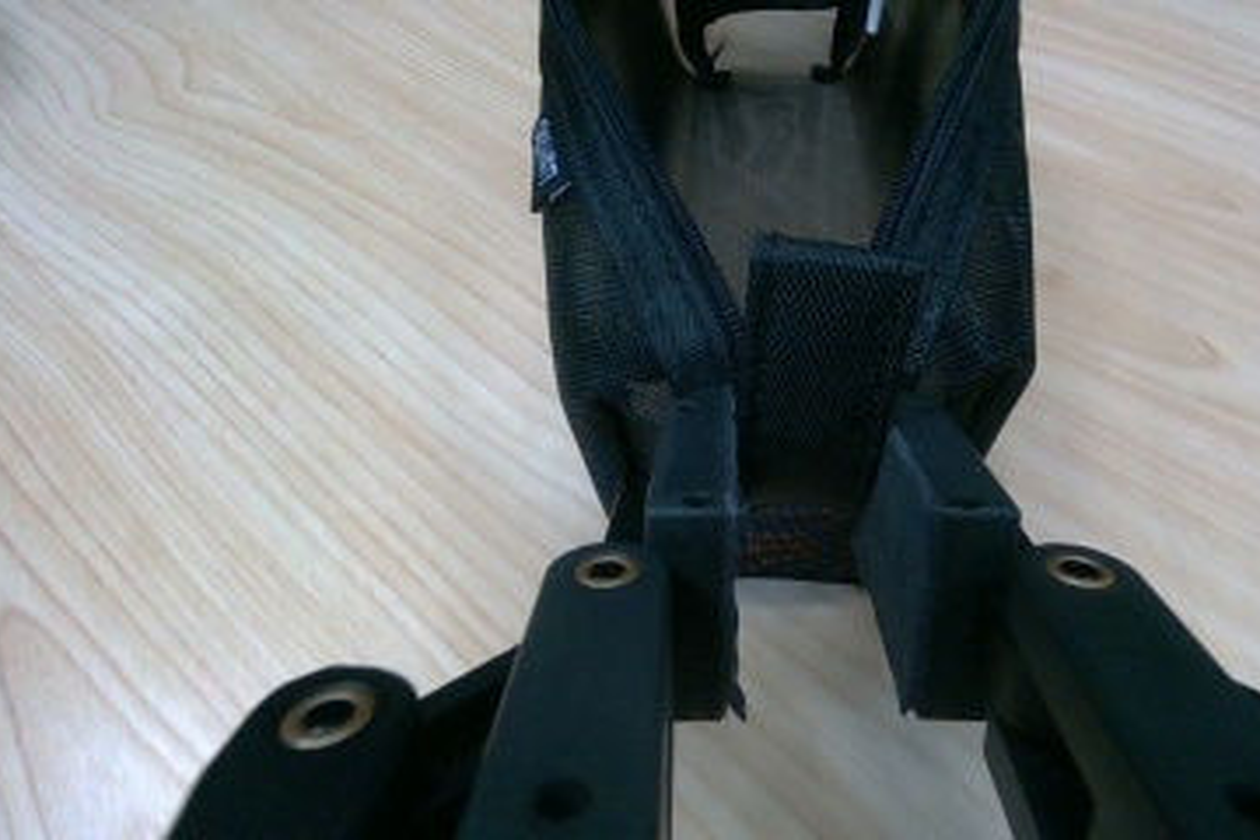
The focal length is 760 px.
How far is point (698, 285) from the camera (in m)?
0.10
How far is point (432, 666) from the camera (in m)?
0.14
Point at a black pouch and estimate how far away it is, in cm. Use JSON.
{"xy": [782, 201], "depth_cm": 22.4}
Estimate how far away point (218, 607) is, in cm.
15.2
